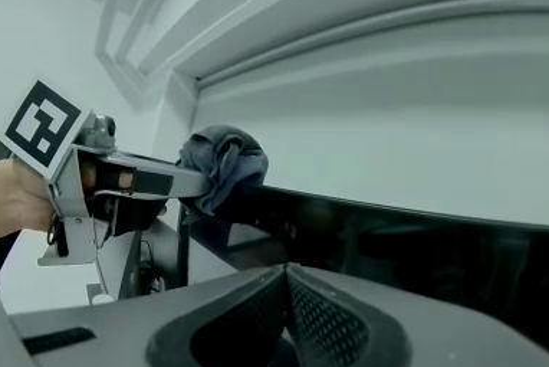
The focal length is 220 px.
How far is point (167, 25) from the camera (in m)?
1.169
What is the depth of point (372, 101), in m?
0.589
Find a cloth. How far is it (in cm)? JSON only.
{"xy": [227, 161], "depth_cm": 22.4}
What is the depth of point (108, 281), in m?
0.363
